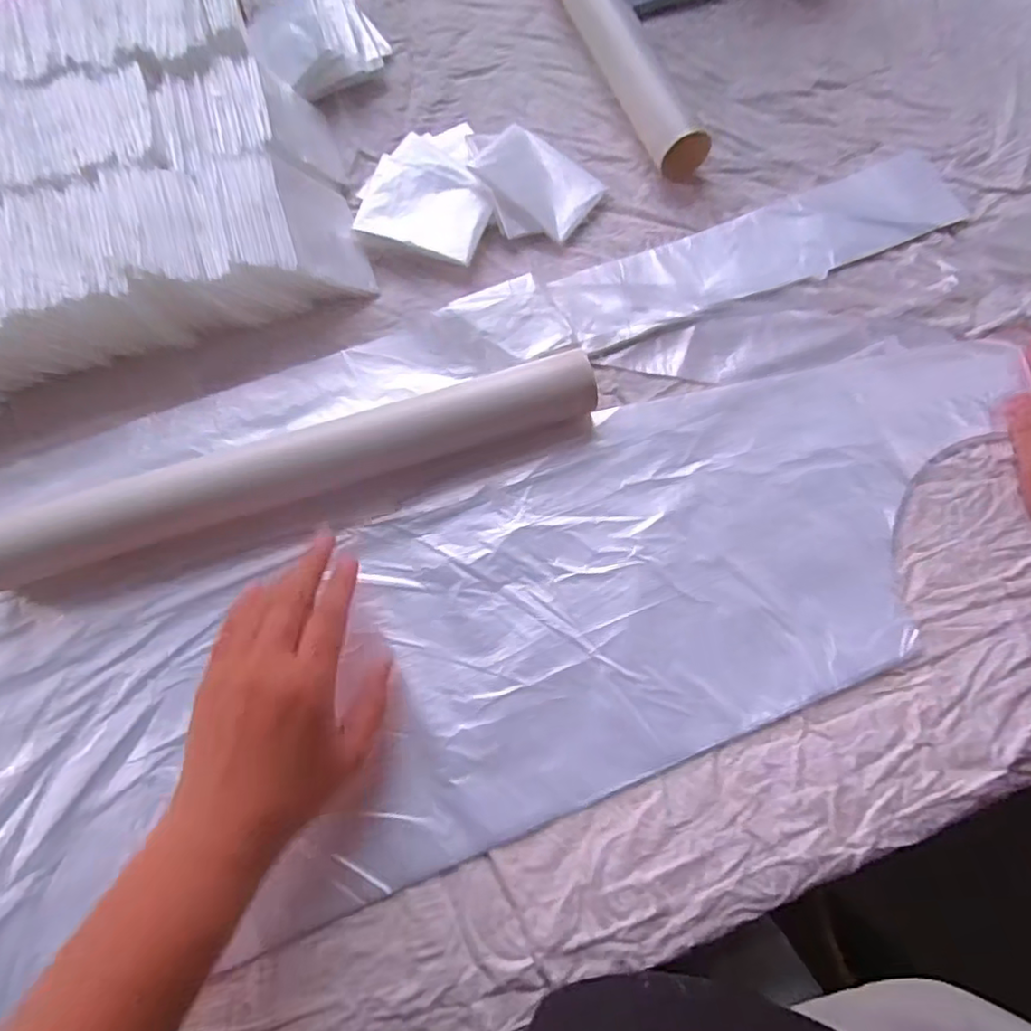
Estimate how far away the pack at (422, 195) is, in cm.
44.1
